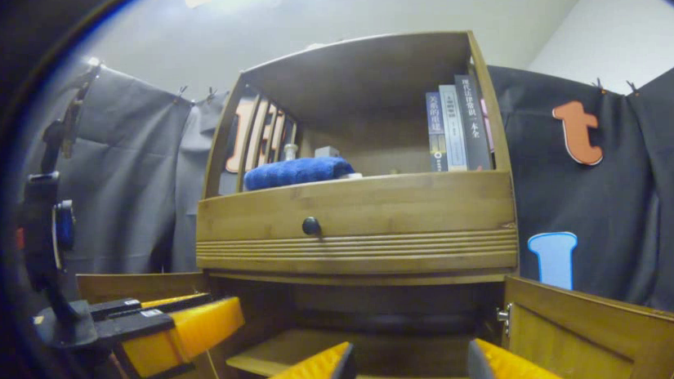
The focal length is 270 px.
When the point at <218, 149> and the point at <494, 251> are compared by distance to the camera, the closer is the point at <494, 251>.
The actual distance between the point at <530, 220> and the point at <537, 313> is close to 0.560 meters.
Of the point at <537, 313> and the point at <432, 60>, the camera is farther from the point at <432, 60>.
The point at <218, 149> and the point at <432, 60> are 0.552 meters apart.
The camera is separated from the point at <548, 232> by 0.542 meters.
The distance separating the point at <494, 251> and the point at <201, 144> is roughly 1.079 meters.
